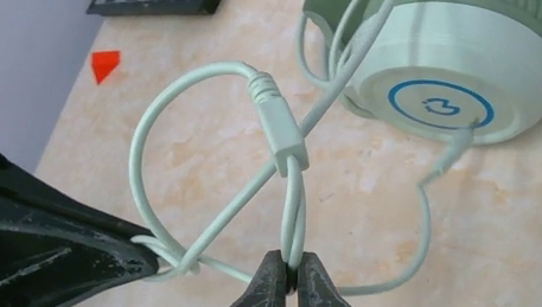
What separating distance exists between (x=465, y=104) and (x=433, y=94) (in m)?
0.016

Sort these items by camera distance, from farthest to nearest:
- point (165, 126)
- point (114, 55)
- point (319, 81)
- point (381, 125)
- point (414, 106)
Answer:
1. point (114, 55)
2. point (165, 126)
3. point (319, 81)
4. point (381, 125)
5. point (414, 106)

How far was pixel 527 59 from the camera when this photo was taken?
0.682 feet

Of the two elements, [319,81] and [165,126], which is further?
[165,126]

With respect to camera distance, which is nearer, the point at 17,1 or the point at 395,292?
the point at 395,292

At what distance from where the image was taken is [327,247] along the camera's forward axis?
325 millimetres

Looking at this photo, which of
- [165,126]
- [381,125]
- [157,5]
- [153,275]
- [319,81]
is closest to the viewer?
[153,275]

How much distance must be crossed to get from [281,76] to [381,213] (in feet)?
0.553

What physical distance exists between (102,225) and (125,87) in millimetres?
430

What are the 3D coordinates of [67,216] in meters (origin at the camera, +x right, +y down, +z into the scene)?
(-0.086, 0.027, 0.224)

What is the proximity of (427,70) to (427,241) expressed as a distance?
0.102 meters

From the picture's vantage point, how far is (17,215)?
0.703 feet

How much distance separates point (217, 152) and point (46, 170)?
13.61 inches

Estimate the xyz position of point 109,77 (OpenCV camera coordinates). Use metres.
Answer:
(-0.200, -0.094, 0.669)

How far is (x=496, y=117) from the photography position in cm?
24.0

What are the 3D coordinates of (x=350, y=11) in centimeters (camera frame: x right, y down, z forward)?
(4.4, -7.8, 28.5)

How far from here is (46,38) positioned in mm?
765

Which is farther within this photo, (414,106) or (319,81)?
(319,81)

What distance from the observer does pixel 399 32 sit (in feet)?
0.725

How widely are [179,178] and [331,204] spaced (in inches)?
7.18

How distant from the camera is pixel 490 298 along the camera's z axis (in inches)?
9.55

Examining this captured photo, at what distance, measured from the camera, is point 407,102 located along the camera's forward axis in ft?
0.842

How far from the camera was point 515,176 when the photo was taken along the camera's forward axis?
0.852 feet
